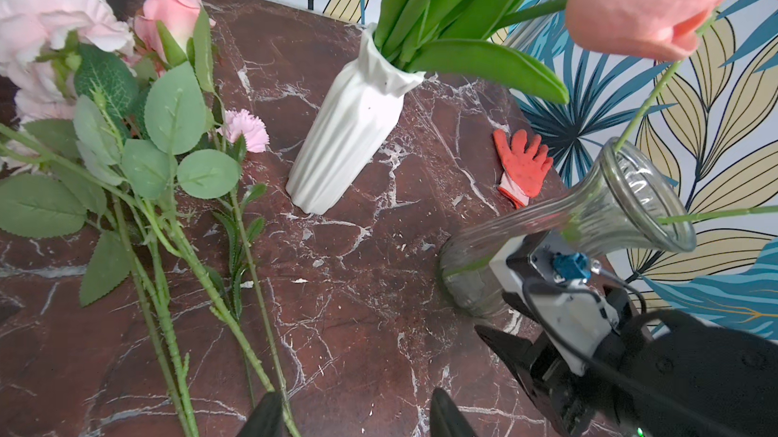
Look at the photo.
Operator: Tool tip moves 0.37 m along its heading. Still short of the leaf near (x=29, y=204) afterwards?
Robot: No
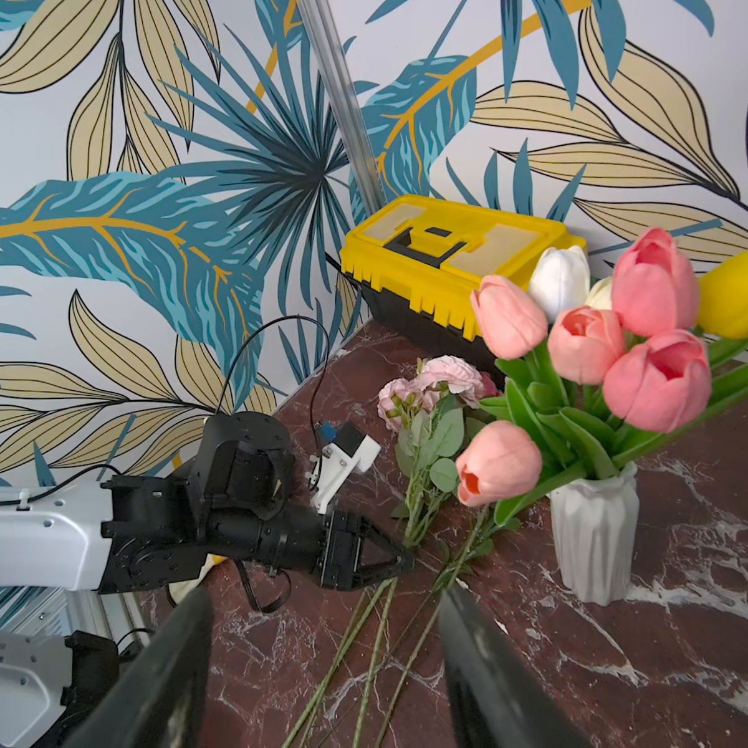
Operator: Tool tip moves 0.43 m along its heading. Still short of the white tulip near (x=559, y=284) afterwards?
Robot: No
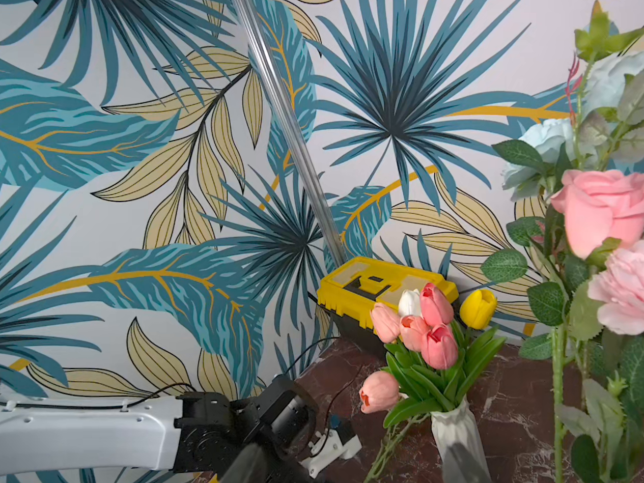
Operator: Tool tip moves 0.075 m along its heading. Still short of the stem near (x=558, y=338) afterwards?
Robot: Yes
